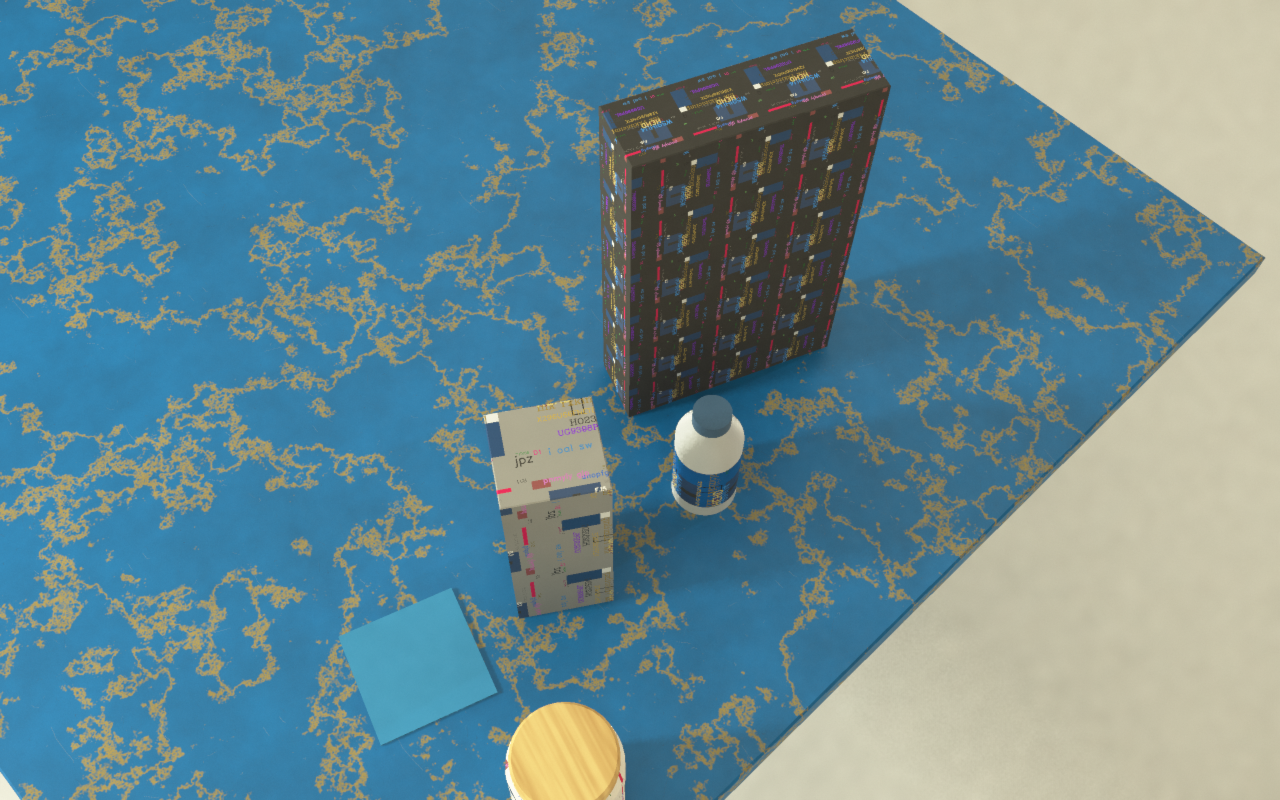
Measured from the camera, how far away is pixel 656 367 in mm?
1100

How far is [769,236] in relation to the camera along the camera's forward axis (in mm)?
1005

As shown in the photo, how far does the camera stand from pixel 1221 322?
202.2 centimetres

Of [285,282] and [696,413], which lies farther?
[285,282]

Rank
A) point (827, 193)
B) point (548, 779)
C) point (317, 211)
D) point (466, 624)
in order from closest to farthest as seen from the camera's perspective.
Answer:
point (548, 779) → point (827, 193) → point (466, 624) → point (317, 211)

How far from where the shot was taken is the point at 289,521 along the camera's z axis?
1102 mm

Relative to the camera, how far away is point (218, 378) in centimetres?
116.8

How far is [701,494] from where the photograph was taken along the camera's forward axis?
1.08 m

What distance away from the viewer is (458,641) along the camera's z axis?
105.1cm

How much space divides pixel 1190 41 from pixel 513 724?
6.069ft

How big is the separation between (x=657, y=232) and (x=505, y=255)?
0.32 metres

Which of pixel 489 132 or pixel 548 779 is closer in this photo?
pixel 548 779

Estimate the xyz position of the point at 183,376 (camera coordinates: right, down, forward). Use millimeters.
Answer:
(-391, -20, 1169)

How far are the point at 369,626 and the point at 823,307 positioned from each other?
446mm

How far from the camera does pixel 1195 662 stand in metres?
1.76

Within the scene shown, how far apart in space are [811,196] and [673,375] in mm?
212

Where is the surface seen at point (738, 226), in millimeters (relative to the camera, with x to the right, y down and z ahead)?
(70, -124, 977)
